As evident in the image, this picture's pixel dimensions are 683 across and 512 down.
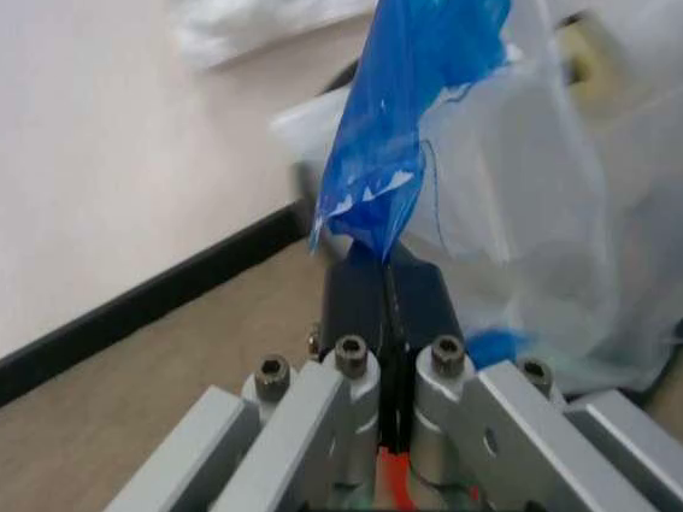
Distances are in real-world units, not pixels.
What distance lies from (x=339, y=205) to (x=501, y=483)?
7.8cm

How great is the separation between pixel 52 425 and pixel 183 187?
0.283 meters

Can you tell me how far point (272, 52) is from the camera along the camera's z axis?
0.489m

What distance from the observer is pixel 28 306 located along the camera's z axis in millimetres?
500

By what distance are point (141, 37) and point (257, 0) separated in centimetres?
12.8

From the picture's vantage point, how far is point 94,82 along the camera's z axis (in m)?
0.418

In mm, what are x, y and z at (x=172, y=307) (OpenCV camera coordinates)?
(-258, 60, 598)

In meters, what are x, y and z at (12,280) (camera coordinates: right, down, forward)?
(-0.401, 0.022, 0.473)

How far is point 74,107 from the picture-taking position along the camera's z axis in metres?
0.419

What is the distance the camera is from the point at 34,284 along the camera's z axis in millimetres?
490

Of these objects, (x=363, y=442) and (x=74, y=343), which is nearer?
(x=363, y=442)

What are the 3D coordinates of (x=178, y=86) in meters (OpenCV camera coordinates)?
(-0.191, -0.149, 0.457)

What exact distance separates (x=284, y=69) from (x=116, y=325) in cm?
36.9

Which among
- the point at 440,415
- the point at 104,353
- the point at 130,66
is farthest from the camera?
the point at 104,353

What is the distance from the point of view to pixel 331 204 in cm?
13.2

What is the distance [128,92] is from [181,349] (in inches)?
10.30

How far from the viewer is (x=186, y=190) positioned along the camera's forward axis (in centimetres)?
52.4

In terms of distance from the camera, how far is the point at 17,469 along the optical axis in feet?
1.530

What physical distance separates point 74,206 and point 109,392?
18.9 centimetres

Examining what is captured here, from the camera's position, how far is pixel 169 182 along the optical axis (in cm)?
50.6

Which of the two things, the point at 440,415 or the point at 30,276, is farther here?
the point at 30,276

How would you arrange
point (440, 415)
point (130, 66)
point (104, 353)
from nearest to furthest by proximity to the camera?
1. point (440, 415)
2. point (130, 66)
3. point (104, 353)

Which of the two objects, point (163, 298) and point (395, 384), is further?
point (163, 298)
